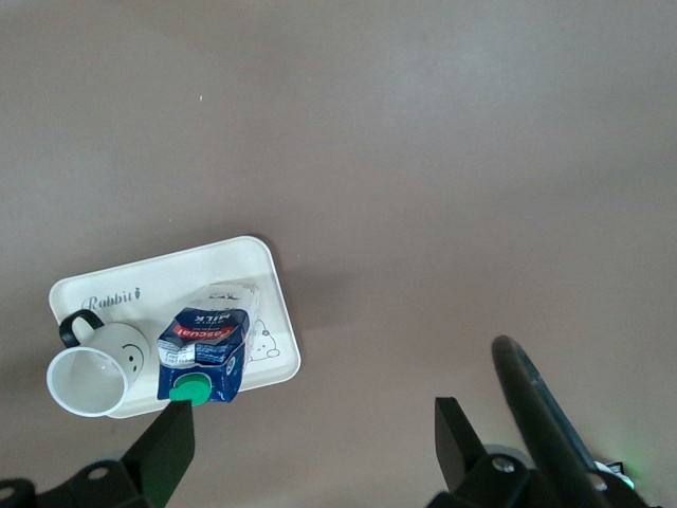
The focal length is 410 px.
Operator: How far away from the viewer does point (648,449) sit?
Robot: It's roughly 67.3 centimetres from the lens.
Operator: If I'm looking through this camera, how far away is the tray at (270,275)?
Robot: The depth is 55.6 centimetres.
